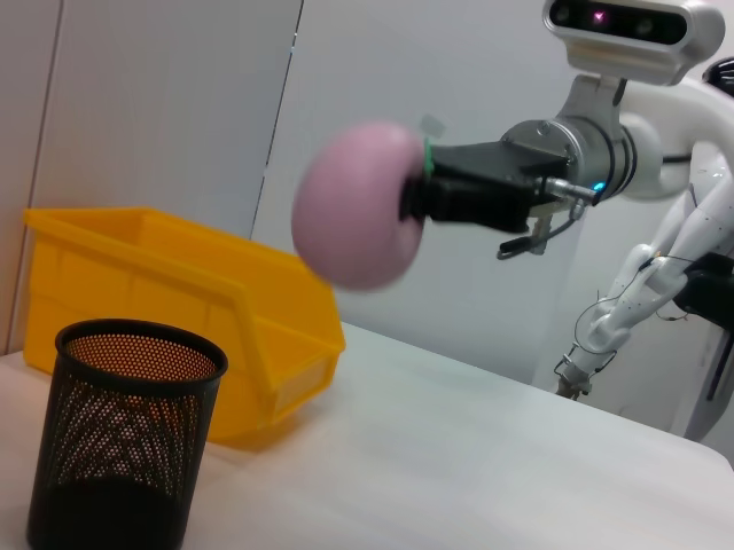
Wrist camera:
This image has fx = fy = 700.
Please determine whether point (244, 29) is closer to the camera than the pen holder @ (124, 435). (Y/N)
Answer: N
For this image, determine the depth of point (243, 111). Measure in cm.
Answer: I'd say 81.2 centimeters.
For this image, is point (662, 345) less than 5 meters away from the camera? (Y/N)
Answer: Y
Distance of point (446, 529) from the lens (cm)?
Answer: Around 46.3 centimeters.
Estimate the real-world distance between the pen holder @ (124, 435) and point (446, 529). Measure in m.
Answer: Looks like 0.234 meters.
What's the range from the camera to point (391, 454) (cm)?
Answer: Point (391, 454) sits about 55.3 centimeters away.
